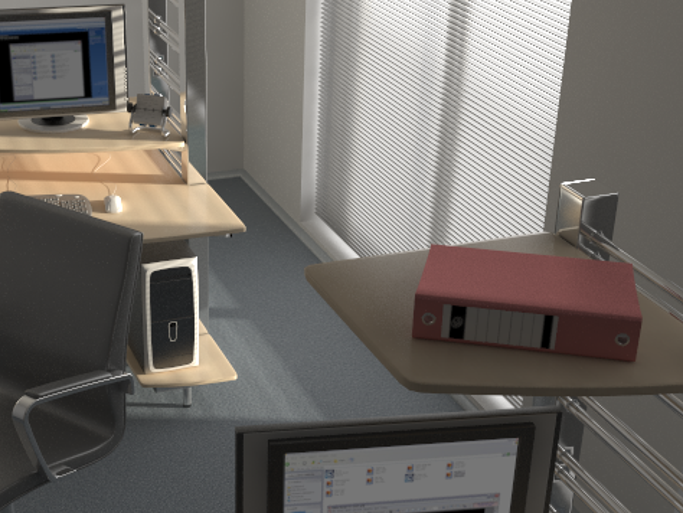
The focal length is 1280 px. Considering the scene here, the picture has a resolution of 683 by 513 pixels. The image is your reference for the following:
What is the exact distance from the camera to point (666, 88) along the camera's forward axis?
10.9ft

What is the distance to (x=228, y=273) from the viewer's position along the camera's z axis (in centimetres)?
553

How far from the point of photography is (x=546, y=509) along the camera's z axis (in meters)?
2.10

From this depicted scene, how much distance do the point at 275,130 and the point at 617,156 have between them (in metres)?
2.77

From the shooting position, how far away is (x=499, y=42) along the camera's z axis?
4225 millimetres

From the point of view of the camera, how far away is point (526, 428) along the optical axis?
2.01m

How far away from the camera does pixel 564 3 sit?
12.5 ft

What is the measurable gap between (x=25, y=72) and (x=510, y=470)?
2.83 m

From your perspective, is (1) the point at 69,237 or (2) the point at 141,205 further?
(2) the point at 141,205

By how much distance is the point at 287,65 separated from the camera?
583 centimetres

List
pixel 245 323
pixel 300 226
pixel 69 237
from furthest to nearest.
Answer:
pixel 300 226
pixel 245 323
pixel 69 237

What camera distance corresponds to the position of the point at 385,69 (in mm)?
5050

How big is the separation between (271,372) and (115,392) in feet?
4.72

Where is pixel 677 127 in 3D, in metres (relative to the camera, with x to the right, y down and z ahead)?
(0.85, -0.32, 3.30)

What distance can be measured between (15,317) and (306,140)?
8.35 feet

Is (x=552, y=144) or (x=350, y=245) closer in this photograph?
(x=552, y=144)

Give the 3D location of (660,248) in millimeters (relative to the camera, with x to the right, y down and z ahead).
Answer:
(843, -19, 3423)

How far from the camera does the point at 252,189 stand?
21.1 feet

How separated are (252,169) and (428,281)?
182 inches

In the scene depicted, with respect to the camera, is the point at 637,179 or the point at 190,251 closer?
the point at 637,179

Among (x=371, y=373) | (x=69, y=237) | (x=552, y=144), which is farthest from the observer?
(x=371, y=373)

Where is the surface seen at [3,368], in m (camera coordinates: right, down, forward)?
(-0.95, 0.31, 3.56)

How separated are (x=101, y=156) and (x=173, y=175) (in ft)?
1.08
